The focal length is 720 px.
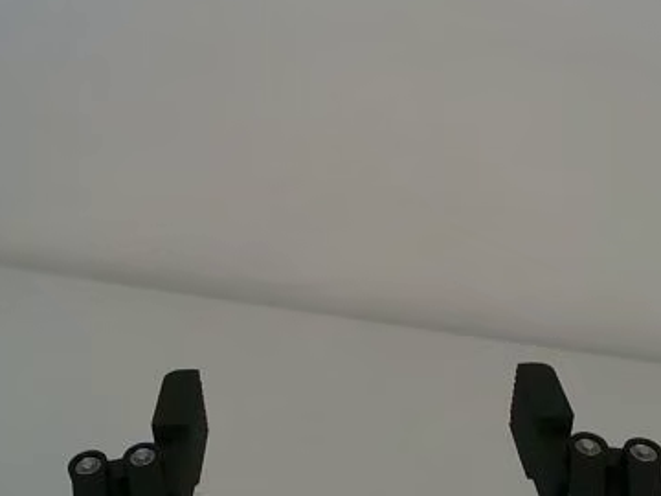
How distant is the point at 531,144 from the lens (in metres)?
0.43

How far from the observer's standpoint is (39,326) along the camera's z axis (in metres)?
0.45

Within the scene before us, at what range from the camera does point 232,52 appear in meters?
0.44

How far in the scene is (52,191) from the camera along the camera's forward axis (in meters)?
0.52

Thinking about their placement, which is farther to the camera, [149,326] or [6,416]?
[149,326]

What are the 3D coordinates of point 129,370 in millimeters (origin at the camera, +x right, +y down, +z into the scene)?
(-118, 72, 417)

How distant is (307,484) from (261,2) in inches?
10.56

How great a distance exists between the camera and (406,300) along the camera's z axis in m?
0.50

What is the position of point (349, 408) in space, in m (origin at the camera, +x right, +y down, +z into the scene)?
(0.011, 0.089, 0.395)

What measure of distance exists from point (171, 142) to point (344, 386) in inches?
7.74

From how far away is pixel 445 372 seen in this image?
43.0 centimetres

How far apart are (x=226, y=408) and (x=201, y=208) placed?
15.9 cm

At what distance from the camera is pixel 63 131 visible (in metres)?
0.49

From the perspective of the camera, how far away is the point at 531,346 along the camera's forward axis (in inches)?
18.19

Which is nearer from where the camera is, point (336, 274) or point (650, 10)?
point (650, 10)

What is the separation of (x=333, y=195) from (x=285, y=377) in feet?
0.41

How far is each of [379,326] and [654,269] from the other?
0.577 feet

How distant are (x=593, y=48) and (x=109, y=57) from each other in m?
0.29

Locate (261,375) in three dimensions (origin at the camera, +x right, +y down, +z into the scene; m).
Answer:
(-0.040, 0.075, 0.417)

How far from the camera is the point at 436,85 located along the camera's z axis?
42.3 centimetres
